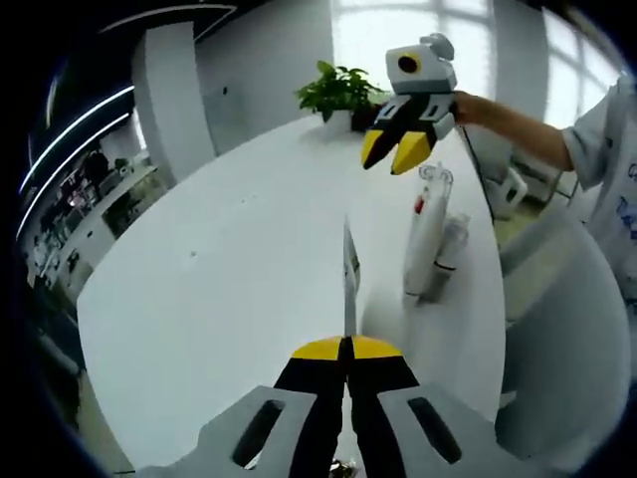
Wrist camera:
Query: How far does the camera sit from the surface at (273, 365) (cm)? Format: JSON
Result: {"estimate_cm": 22.5}
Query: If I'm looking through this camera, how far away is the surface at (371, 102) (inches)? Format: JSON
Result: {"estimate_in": 32.0}
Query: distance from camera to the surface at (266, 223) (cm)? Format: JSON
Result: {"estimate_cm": 43.2}
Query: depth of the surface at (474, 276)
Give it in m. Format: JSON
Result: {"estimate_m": 0.293}
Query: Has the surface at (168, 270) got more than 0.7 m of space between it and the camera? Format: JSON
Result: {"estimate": false}
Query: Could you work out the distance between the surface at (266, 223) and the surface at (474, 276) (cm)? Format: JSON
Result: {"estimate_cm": 41.4}
